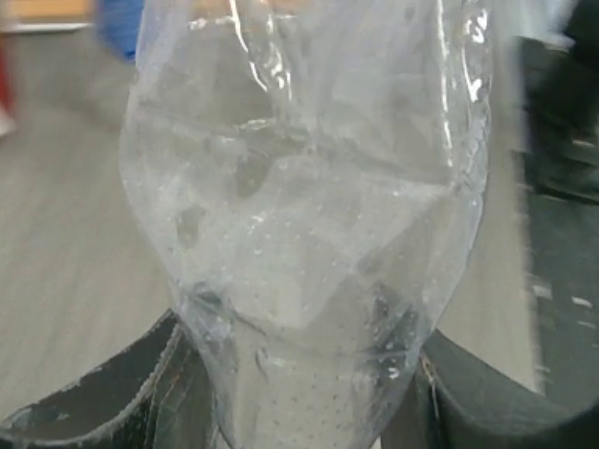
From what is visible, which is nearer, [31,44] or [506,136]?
[31,44]

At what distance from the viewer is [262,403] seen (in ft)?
0.294

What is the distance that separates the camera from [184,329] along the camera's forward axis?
10.9cm

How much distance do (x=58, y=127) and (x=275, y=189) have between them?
36.6 cm

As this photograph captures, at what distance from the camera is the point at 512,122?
51.0 centimetres

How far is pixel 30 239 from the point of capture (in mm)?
352

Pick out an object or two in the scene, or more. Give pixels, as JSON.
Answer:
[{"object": "clear bottle", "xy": [303, 147]}]

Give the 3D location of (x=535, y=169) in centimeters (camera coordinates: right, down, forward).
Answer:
(18.4, -4.3, 47.1)

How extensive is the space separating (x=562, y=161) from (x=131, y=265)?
339mm

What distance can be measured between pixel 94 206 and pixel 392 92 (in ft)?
1.060

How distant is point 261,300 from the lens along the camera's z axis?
0.083m

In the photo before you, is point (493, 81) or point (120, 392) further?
point (493, 81)

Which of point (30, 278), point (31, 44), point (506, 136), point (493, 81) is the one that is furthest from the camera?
point (493, 81)

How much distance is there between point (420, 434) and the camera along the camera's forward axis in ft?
0.257

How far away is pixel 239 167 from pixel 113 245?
0.295 metres

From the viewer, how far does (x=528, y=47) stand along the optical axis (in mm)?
580

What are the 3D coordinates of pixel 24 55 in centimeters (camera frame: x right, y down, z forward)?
(-19.8, -12.2, 44.2)

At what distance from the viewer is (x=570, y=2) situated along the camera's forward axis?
0.430 metres
